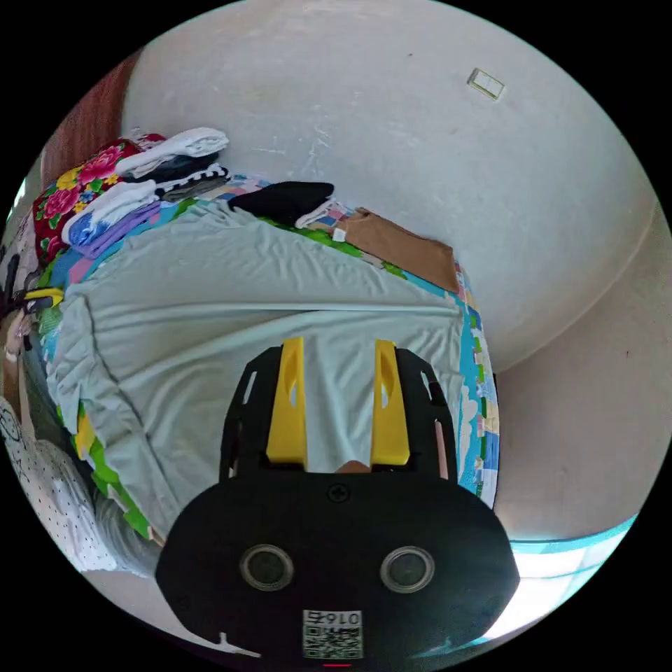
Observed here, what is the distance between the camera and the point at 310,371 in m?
0.342

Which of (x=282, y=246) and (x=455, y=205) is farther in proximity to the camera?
(x=455, y=205)

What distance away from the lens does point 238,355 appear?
0.331 meters

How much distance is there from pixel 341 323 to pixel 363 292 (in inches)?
5.14

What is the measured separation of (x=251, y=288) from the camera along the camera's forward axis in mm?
414

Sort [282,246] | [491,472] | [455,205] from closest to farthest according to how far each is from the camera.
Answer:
1. [491,472]
2. [282,246]
3. [455,205]

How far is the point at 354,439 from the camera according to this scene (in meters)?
0.299

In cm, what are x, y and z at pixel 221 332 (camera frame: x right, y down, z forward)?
(-22.4, -1.6, 33.9)

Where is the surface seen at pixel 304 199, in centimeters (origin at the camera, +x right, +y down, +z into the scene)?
(-11.5, -48.3, 56.7)

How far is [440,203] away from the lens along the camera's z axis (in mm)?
712

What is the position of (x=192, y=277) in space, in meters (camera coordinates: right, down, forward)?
(-0.362, -0.158, 0.395)

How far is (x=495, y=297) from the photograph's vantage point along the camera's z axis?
3.156 ft

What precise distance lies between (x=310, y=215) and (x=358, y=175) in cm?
39.2

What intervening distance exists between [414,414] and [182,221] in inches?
34.28

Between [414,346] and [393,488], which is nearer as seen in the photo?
[393,488]

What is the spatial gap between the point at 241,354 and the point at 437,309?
1.741 feet

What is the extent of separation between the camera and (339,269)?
52.2cm

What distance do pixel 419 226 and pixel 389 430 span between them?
1.056 metres

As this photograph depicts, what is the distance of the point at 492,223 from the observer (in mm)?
676

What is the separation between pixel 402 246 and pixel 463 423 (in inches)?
27.38

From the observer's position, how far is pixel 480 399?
1.351ft

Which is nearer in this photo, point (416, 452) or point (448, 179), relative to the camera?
point (416, 452)

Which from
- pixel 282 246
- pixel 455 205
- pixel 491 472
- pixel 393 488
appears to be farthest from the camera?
pixel 455 205
